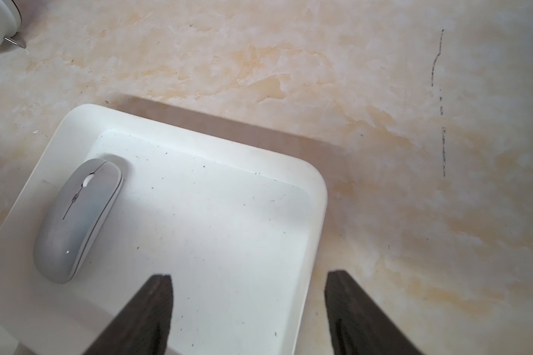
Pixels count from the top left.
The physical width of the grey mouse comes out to 5.3 cm.
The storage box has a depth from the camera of 23.4 cm.
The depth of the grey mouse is 24.5 cm.
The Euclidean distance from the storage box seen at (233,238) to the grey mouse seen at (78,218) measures 14.5 cm.
